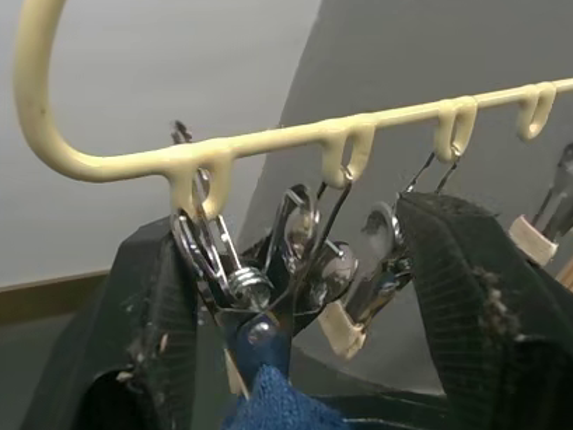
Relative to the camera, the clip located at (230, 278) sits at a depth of 92 millimeters.
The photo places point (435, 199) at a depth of 100 millimeters.
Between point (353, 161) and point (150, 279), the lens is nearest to point (150, 279).
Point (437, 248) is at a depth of 85 millimeters.
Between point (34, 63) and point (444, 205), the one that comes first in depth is point (34, 63).
